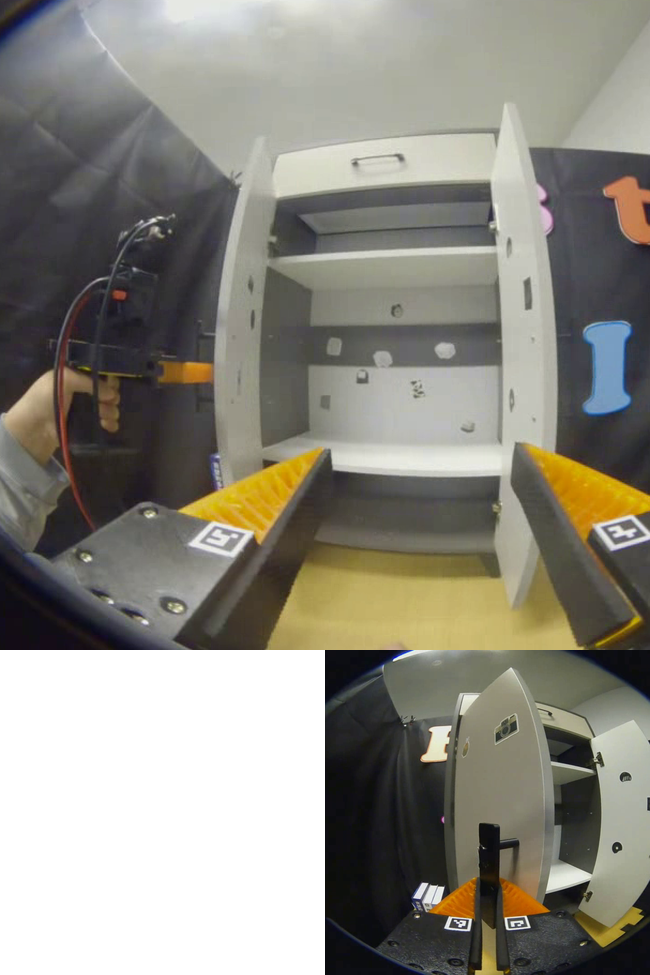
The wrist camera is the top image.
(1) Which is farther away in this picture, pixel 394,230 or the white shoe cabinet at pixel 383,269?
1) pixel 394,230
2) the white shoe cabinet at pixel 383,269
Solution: 1
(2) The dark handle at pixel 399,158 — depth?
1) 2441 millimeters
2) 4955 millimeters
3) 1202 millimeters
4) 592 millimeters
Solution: 4
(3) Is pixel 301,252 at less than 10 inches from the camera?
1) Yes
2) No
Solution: 2
